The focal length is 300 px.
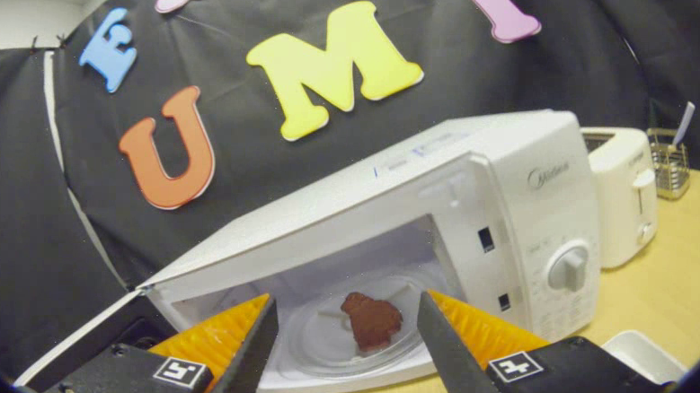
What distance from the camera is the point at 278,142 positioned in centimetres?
61.2

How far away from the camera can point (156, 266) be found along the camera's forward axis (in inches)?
25.52

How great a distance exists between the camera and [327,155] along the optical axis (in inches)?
23.93

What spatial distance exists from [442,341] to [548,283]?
4.90 inches

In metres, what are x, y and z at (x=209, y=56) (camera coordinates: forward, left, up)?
(0.573, 0.347, 0.394)

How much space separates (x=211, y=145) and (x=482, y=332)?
2.214 ft

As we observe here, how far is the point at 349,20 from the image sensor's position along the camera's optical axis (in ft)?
1.817

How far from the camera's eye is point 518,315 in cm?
19.9

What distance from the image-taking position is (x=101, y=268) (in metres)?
0.595

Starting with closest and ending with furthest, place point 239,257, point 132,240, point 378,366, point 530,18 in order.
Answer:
point 239,257 < point 378,366 < point 530,18 < point 132,240

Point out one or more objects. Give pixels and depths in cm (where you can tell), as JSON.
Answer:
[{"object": "glass turntable", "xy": [323, 344]}, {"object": "microwave oven", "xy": [511, 214], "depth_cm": 16.1}, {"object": "food", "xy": [372, 320], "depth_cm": 34.8}]

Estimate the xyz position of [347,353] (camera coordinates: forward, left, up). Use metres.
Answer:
(0.299, 0.001, -0.216)

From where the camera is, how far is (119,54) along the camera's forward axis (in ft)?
1.785

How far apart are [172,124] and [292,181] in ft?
1.195

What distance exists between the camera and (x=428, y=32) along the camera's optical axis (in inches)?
21.41

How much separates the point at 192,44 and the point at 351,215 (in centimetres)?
71.5

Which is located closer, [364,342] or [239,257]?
[239,257]

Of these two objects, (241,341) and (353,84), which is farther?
(353,84)
